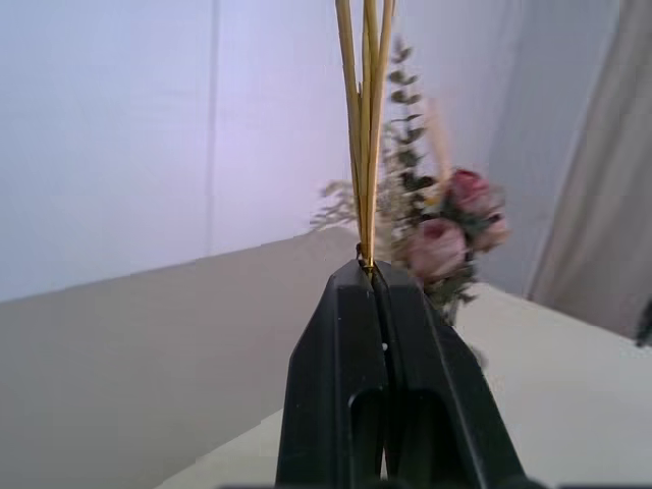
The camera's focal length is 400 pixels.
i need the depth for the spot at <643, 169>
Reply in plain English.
Seen from the camera, the spot at <643, 169> lies at a depth of 114 centimetres.
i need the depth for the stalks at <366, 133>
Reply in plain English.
Seen from the camera, the stalks at <366, 133> lies at a depth of 9 centimetres.
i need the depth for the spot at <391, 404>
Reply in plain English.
Seen from the camera, the spot at <391, 404> lies at a depth of 6 centimetres.
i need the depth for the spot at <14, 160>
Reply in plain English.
Seen from the camera, the spot at <14, 160> lies at a depth of 50 centimetres.
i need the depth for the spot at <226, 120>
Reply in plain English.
Seen from the camera, the spot at <226, 120> lies at a depth of 71 centimetres.
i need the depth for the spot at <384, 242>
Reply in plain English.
Seen from the camera, the spot at <384, 242> lies at a depth of 28 centimetres.
